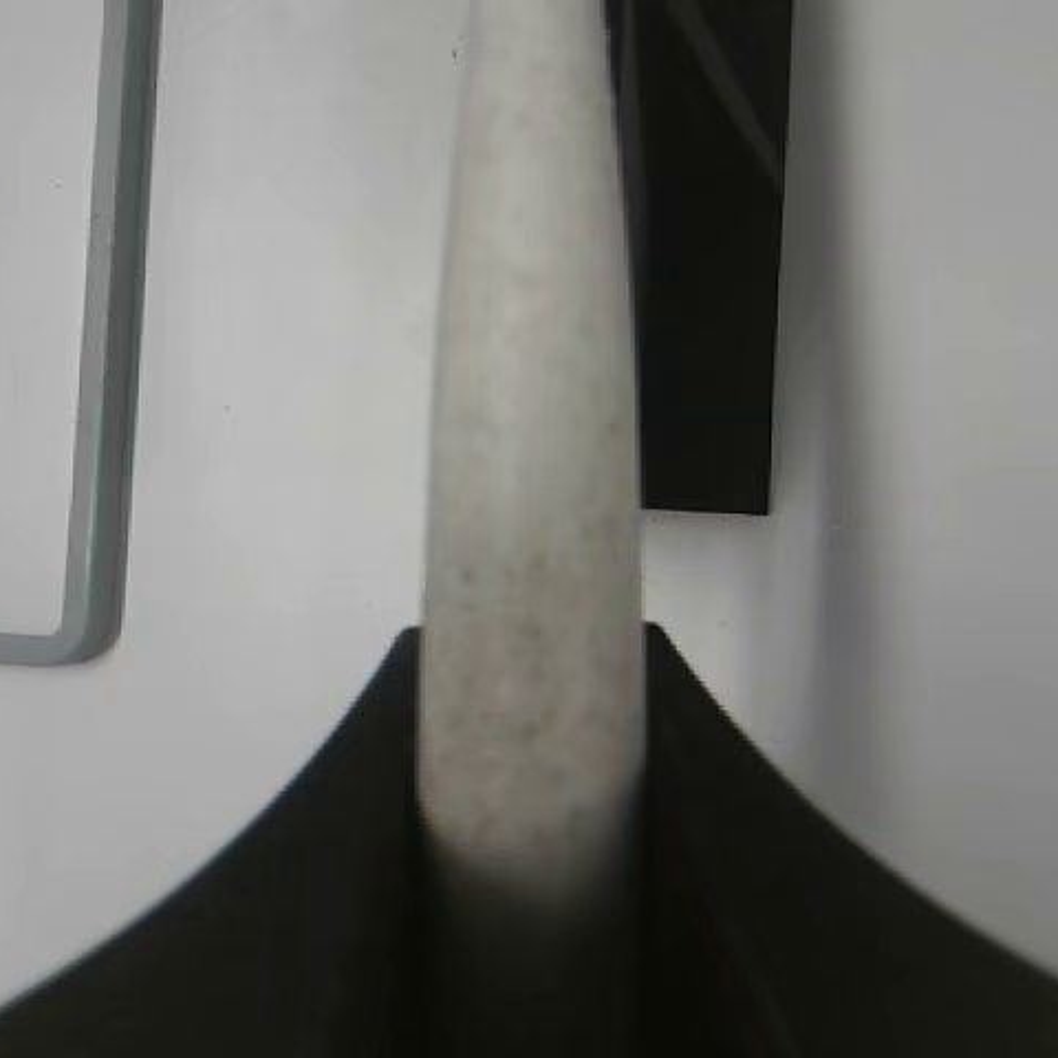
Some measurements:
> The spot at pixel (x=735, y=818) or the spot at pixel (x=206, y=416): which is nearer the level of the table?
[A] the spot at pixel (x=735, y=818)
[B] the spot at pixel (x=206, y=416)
[B]
